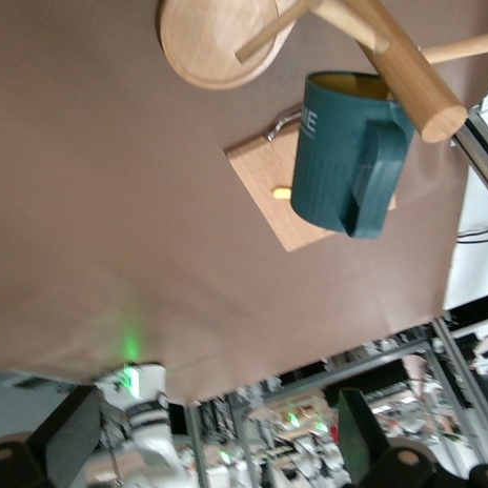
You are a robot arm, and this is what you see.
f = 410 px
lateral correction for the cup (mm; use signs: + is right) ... 78
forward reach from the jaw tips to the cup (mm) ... 98
